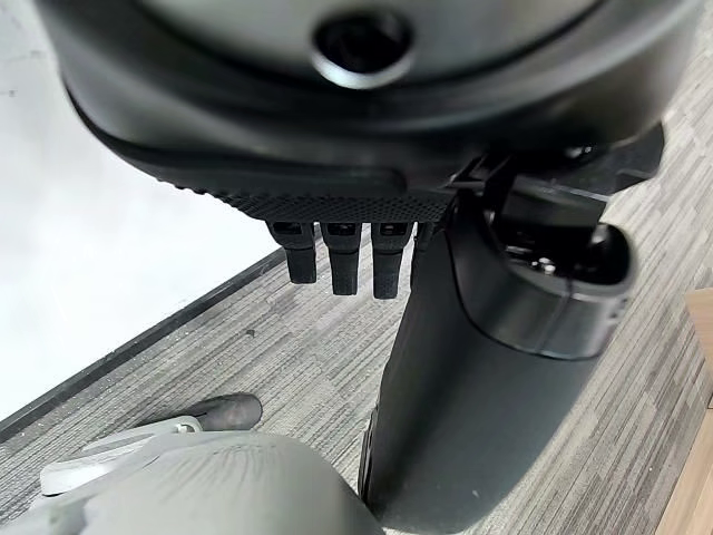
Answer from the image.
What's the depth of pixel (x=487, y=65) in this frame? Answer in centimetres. 4.3 centimetres
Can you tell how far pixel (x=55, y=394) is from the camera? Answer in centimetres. 47.1 centimetres
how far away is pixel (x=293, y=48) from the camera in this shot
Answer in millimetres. 41 millimetres
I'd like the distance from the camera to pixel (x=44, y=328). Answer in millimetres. 391 millimetres
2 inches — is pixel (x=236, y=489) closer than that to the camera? No
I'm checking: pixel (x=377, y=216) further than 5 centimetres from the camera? Yes
